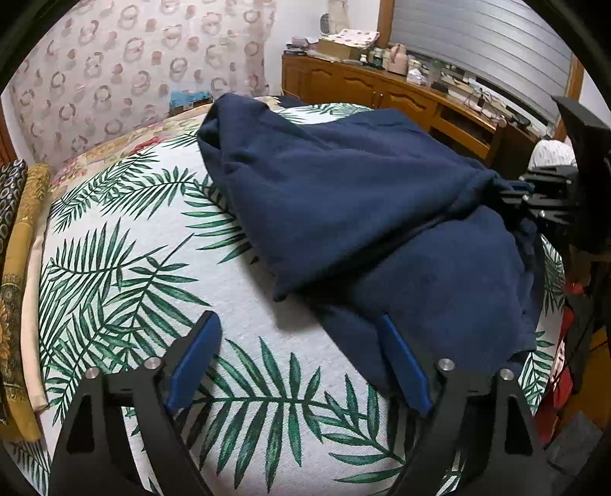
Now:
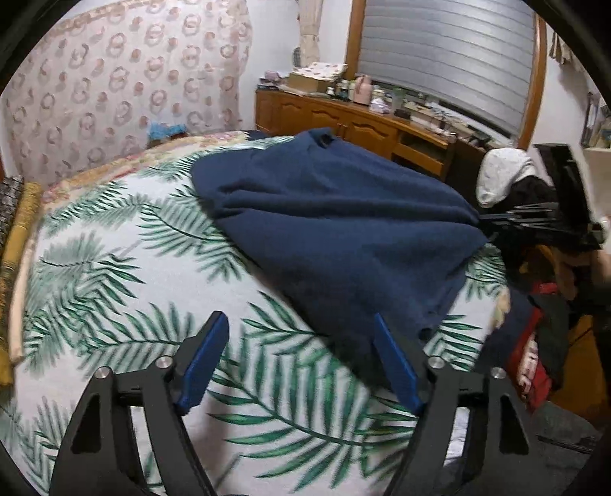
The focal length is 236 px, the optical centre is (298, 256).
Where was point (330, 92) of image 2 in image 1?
[363, 59]
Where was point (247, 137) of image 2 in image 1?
[278, 103]
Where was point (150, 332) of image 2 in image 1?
[234, 385]
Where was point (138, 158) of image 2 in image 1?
[161, 126]
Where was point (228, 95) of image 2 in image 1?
[253, 60]
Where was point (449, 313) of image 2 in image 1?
[536, 330]
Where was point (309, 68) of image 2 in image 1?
[339, 35]
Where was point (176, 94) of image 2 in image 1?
[197, 61]
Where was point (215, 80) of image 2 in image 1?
[239, 46]
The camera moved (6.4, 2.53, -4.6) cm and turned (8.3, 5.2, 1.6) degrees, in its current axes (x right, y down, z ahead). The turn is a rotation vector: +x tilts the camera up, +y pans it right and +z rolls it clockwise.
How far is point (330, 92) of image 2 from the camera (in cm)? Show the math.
Match in image 1: (363, 59)
Lens distortion: too large to triangulate
Estimated depth ≈ 149.1 cm
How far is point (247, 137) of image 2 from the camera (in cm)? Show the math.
Match in image 1: (278, 103)
Lens distortion: too large to triangulate
Estimated depth ≈ 128.5 cm
